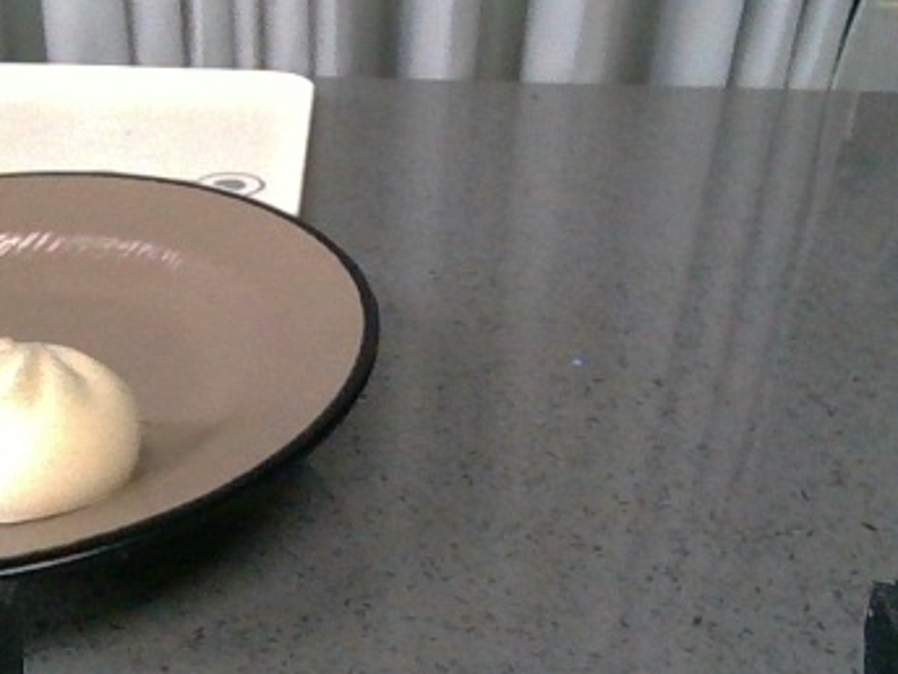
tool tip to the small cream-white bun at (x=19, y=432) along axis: 11.3 cm
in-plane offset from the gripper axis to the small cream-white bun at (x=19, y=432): left by 7.7 cm, down by 5.3 cm
